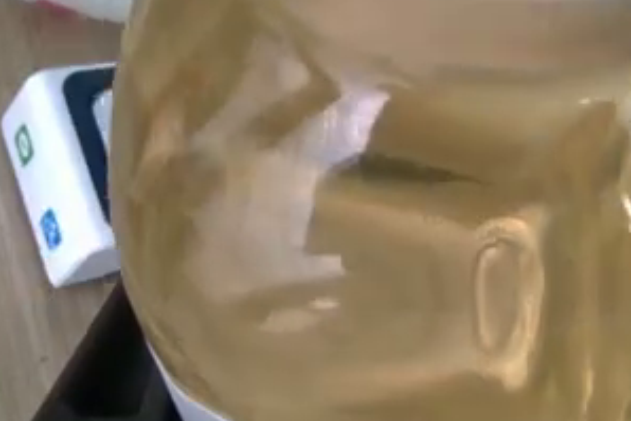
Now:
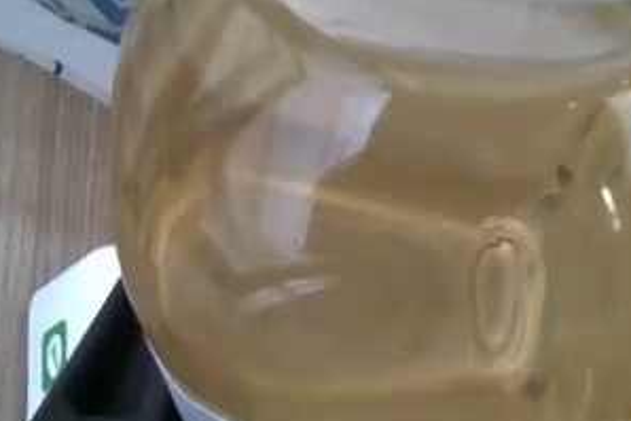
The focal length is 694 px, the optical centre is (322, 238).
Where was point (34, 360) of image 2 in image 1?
[12, 152]
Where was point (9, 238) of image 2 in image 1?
out of view
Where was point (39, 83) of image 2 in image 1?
out of view
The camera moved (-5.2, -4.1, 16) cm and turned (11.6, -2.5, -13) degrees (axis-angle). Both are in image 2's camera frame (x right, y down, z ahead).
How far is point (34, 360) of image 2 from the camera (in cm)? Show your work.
In image 1: (12, 152)
Lens distortion: small
Corrected for the turn = (12, 152) rotated by (-11.6, 2.5, 13) degrees = (62, 230)
Disparity in y = 230 - 360 = -130 px
Pixels from centre = 230 - 238 = -8 px
Depth = (focal length · move down - pixels from centre · move ahead) / disparity = (694 · (-4.1) - (-8) · 16) / (-130) = (-2845.4 - (-128)) / (-130) = -2717.4 / (-130) = 20.9 cm
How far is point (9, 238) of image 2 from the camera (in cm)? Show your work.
In image 1: out of view, so can't triangulate
Depth ≈ 22.5 cm
